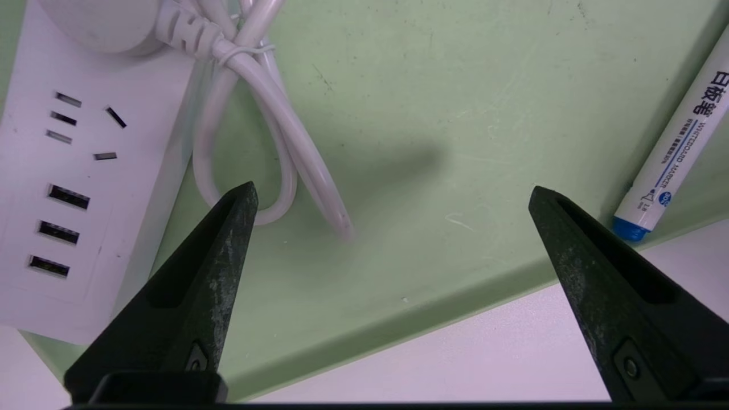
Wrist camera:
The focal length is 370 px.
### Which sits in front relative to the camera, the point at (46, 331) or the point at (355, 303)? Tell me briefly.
That would be the point at (46, 331).

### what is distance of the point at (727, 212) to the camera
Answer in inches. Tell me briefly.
Estimated at 7.0 inches.

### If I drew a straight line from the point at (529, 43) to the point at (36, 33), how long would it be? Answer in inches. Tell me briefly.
Estimated: 6.8 inches.

